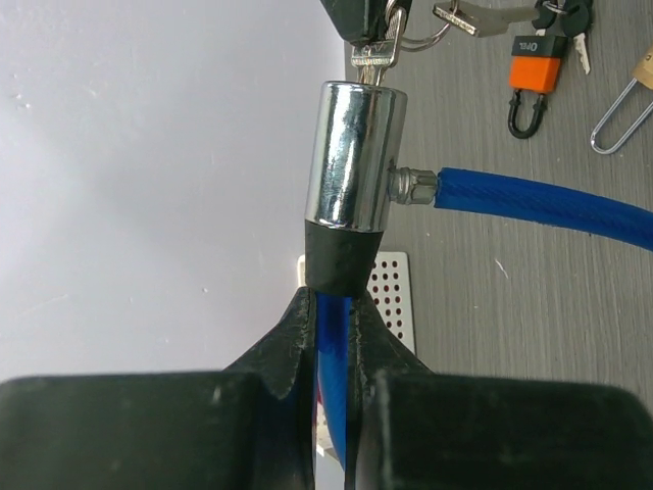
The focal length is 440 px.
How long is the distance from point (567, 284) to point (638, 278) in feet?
0.19

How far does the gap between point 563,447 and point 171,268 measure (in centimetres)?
66.8

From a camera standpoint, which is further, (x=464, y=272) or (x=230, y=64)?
(x=230, y=64)

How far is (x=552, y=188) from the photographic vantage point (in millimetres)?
131

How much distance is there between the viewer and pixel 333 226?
118 millimetres

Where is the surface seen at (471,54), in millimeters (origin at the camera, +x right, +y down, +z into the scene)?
(151, -197, 452)

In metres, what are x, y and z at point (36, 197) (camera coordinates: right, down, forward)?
(-0.387, -0.063, 0.591)

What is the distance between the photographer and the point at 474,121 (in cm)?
45.2

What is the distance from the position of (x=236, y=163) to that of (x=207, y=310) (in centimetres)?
23.1

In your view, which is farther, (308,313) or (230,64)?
(230,64)

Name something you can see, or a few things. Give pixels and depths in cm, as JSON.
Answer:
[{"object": "orange padlock", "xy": [533, 72], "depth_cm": 35.9}]

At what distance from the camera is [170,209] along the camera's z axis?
654 mm

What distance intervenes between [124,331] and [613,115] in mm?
624

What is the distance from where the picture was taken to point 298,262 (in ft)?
2.37

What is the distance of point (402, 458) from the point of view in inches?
1.20

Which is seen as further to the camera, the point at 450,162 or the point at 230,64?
the point at 230,64

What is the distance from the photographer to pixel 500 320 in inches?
16.65

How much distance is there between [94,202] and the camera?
616mm
